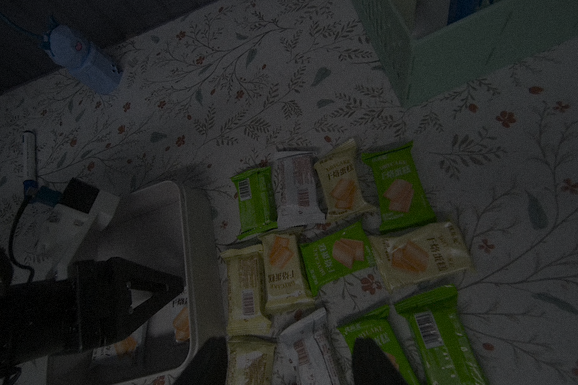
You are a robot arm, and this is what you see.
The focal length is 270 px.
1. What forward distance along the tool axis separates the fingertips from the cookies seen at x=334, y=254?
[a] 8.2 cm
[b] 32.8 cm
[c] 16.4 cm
[c] 16.4 cm
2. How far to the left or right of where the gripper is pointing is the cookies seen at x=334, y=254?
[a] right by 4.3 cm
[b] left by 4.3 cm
[a] right by 4.3 cm
